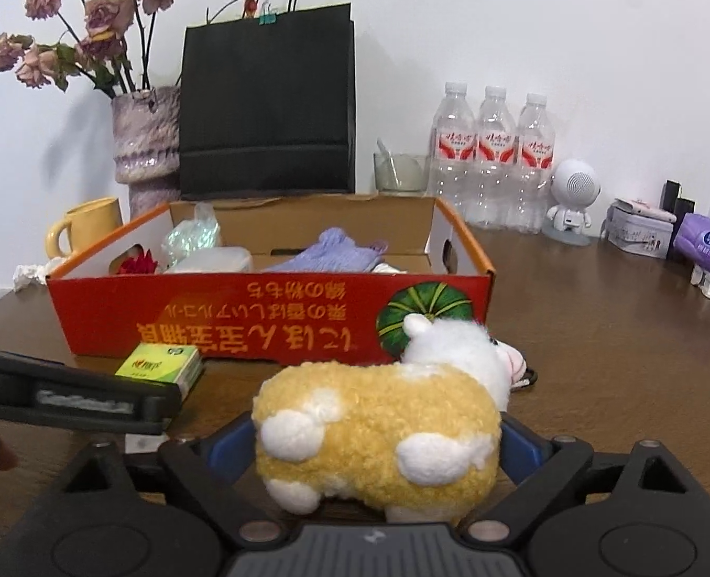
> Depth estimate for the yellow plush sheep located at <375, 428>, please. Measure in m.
0.112
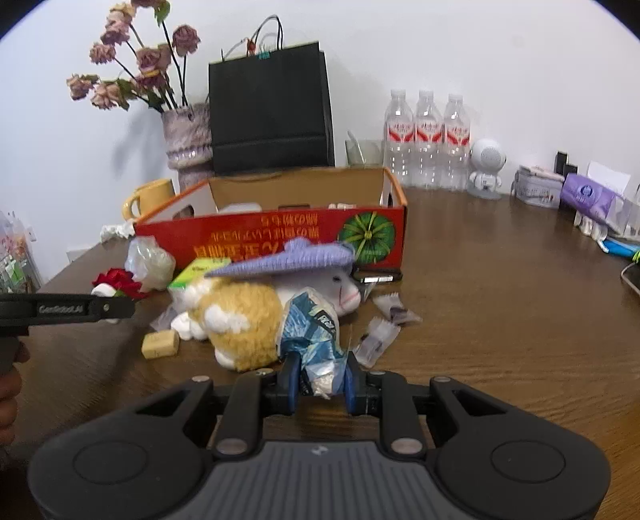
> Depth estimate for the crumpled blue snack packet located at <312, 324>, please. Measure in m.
0.142
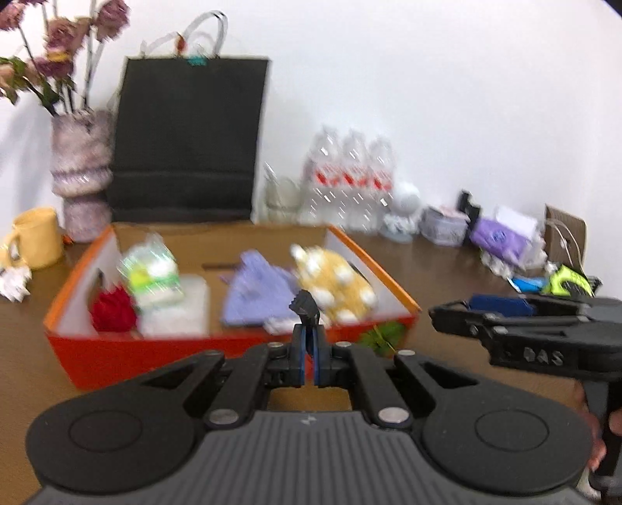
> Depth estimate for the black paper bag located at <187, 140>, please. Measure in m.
0.412
